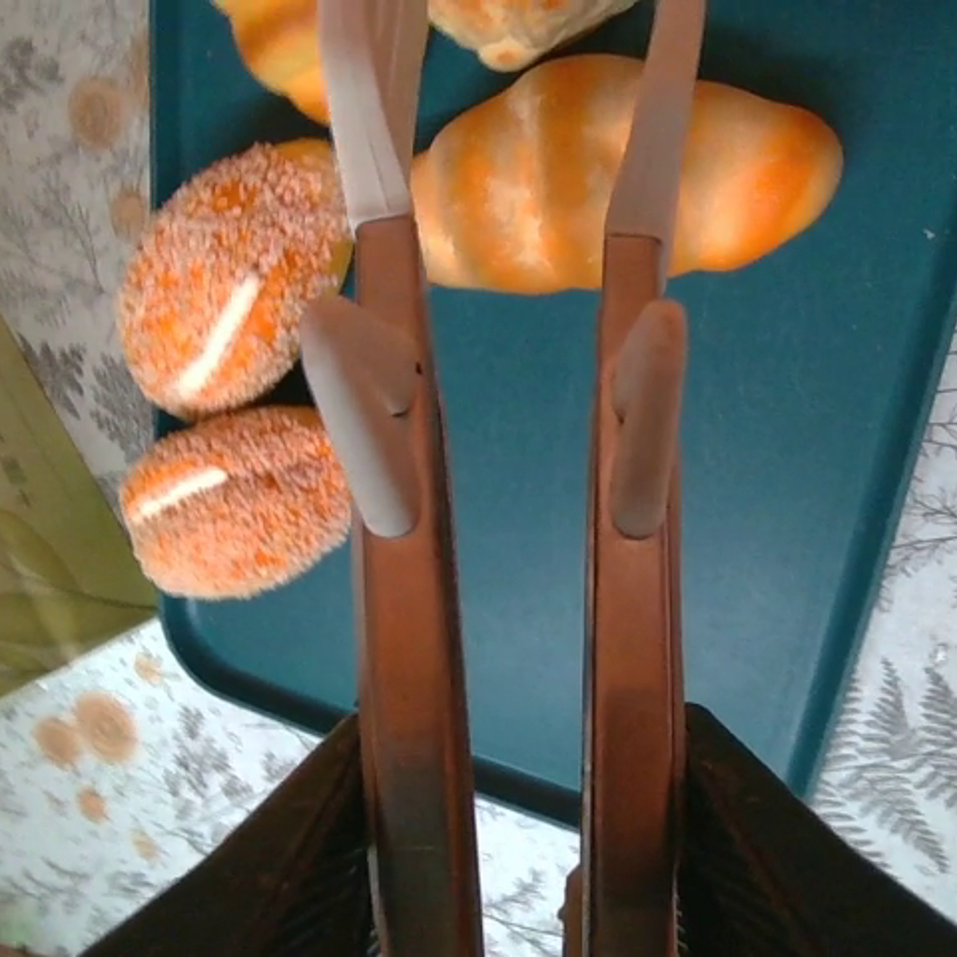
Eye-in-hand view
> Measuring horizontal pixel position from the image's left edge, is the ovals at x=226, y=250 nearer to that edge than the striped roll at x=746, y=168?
yes
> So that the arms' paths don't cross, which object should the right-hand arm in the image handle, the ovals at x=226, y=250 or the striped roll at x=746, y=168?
the striped roll
